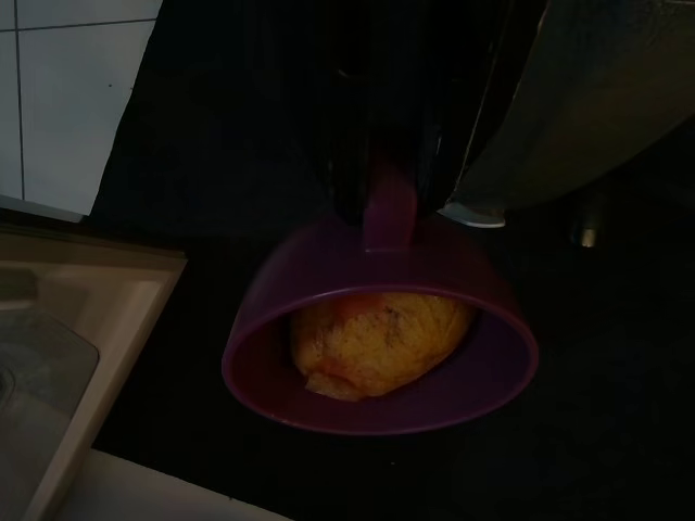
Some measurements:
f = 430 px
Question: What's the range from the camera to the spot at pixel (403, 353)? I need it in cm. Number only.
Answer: 13.0

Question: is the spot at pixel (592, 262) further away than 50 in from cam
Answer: No.

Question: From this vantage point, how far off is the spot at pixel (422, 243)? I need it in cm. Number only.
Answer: 9.5

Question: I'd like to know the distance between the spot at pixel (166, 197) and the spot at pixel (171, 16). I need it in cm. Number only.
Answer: 31.3

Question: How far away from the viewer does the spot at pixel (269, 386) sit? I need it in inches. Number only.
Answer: 5.9

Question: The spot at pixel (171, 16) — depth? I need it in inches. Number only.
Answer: 28.5

